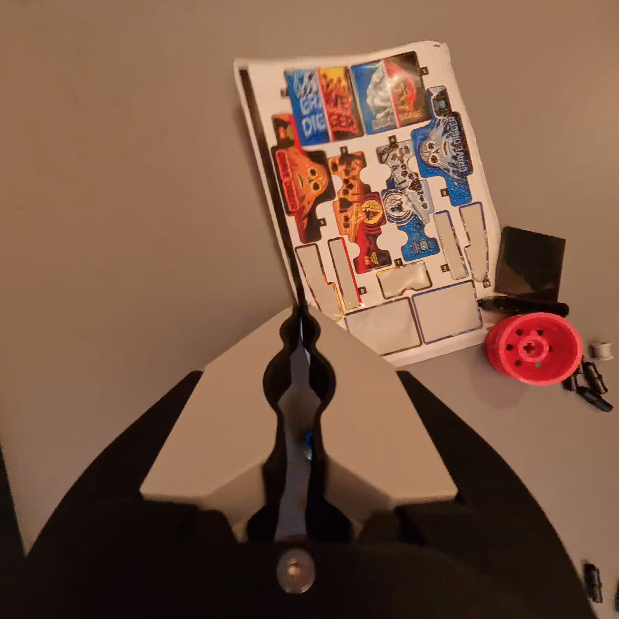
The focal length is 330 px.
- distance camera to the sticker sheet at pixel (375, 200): 165 mm
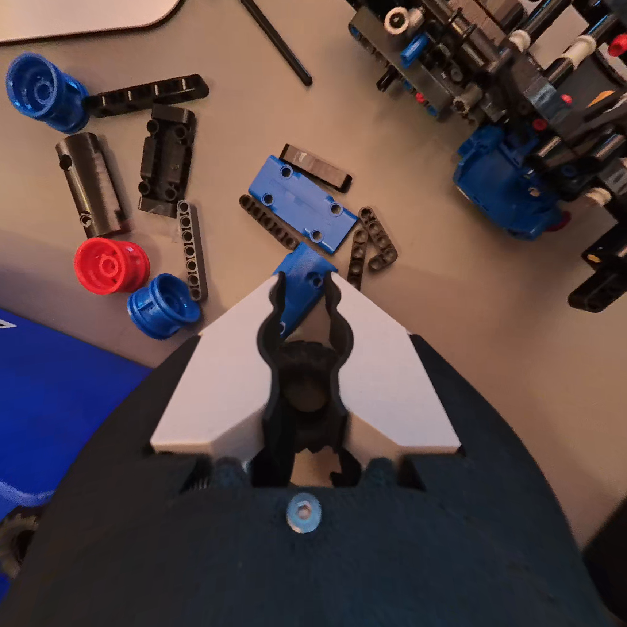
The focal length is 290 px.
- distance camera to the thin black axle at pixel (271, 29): 143 mm
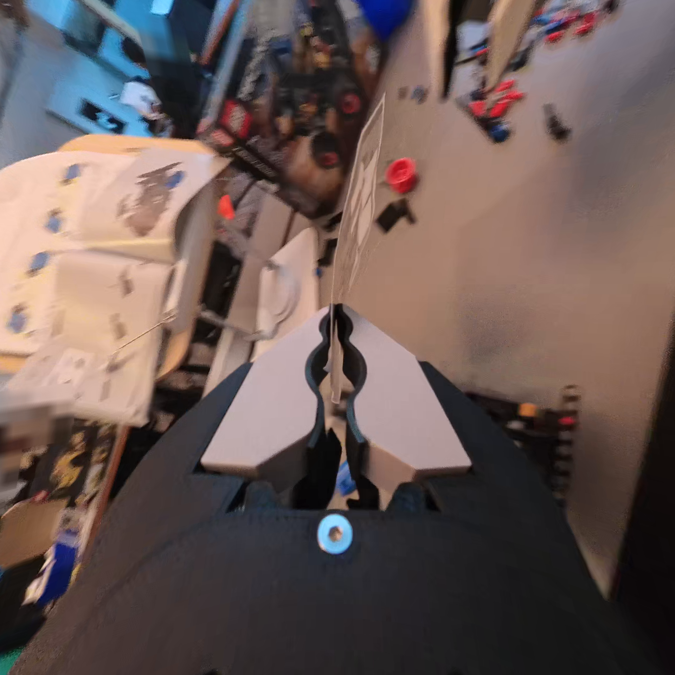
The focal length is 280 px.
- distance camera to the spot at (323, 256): 424 mm
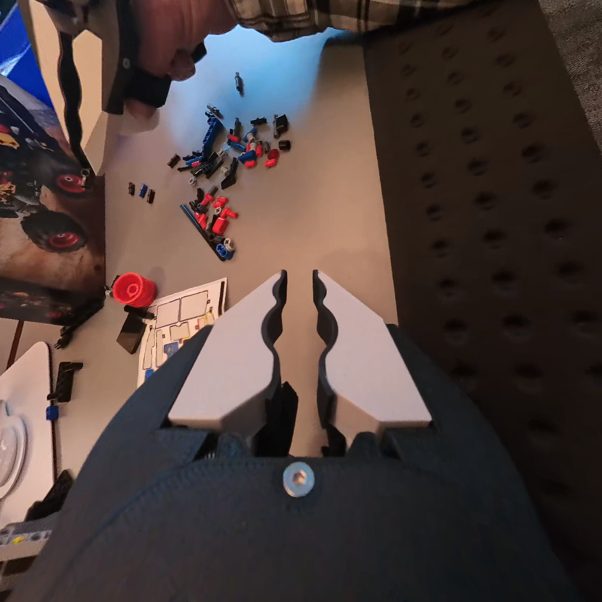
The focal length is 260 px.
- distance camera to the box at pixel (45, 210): 267 mm
